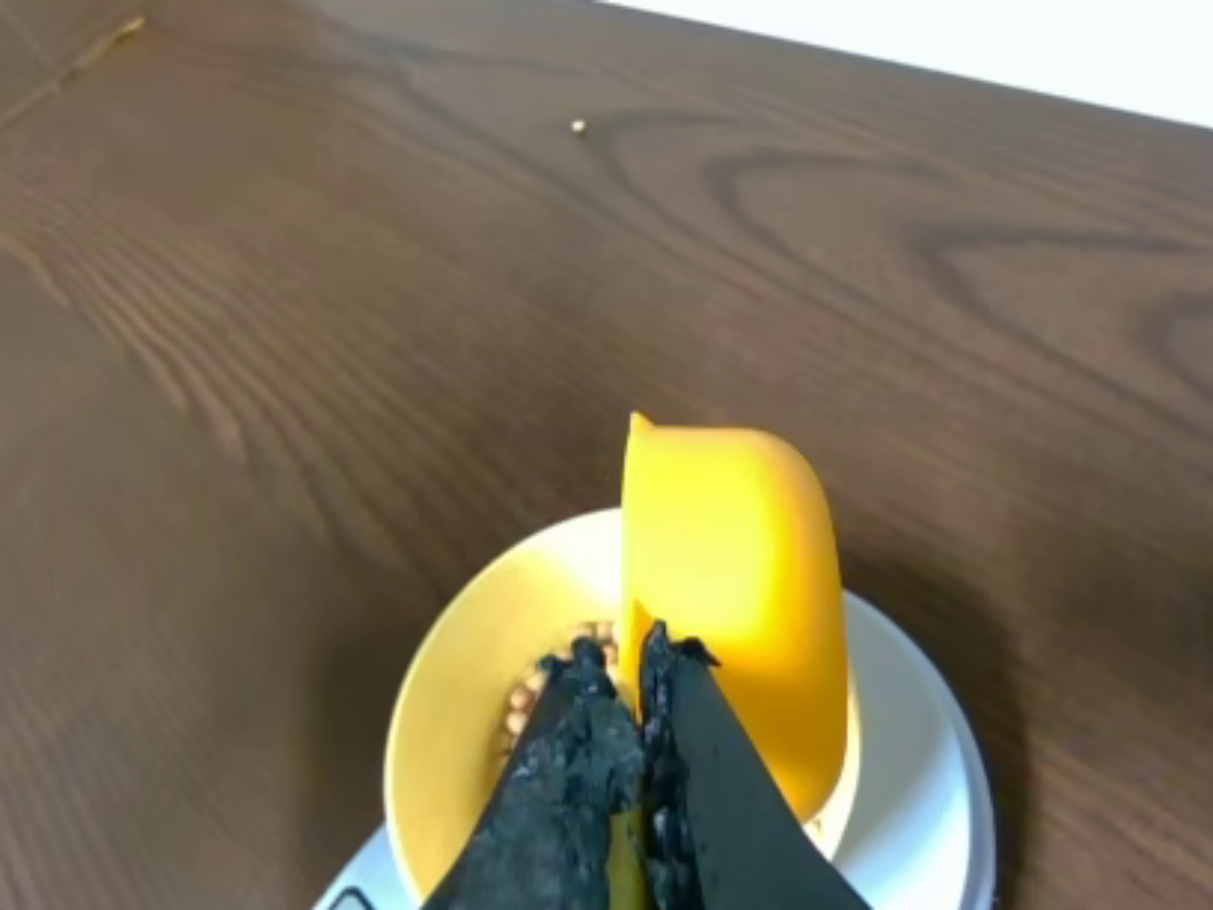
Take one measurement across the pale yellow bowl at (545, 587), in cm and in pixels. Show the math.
True size ≈ 9.4 cm
Edges: (387, 828), (595, 513)
Size in the image = √((595 - 387)² + (828 - 513)²) = 377 px
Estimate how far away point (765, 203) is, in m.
0.446
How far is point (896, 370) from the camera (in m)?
0.369
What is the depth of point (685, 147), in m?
0.491
